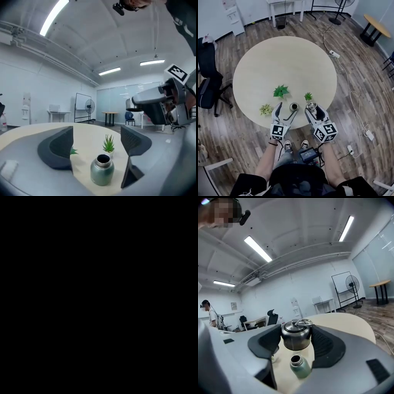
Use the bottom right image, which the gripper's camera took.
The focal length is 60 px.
A string stretched from point [332, 263] to point [260, 317] would measure 5.08 m.
From point [276, 278] to point [341, 311] it is 3.68 m.
From the lens, point [251, 280] is about 2.59 m away.
